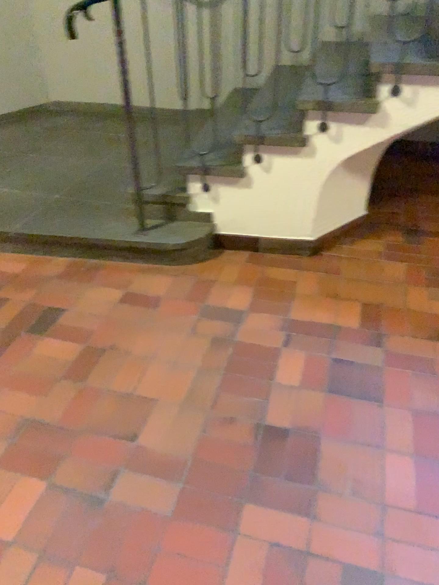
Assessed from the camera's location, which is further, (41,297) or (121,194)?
(121,194)

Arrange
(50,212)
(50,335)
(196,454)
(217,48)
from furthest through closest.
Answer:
1. (217,48)
2. (50,212)
3. (50,335)
4. (196,454)

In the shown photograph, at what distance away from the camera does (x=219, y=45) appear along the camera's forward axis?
3783 millimetres

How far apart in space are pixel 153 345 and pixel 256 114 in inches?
66.4

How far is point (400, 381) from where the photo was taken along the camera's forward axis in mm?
1866

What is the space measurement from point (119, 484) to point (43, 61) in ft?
13.0

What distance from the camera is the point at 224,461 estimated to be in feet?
5.23

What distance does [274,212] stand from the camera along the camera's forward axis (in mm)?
2564

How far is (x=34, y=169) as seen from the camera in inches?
132

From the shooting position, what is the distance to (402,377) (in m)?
1.89

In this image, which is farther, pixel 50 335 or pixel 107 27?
pixel 107 27

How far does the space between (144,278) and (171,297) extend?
0.22 metres

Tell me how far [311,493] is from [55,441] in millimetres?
873

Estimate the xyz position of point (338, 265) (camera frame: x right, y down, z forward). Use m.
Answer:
(0.63, -0.11, 2.55)

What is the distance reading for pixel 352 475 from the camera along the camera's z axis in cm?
154

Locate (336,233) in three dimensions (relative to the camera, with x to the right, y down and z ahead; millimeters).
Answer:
(688, -311, 2836)

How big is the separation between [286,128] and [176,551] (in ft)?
6.48

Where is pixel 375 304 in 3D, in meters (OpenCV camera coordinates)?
(0.73, 0.08, 2.27)

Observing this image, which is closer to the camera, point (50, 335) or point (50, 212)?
point (50, 335)

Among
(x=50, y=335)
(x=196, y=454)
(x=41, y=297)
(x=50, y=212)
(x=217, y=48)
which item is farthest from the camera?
(x=217, y=48)

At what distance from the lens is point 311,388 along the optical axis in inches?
72.9

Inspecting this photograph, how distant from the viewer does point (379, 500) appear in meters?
1.47

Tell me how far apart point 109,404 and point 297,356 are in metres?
0.77
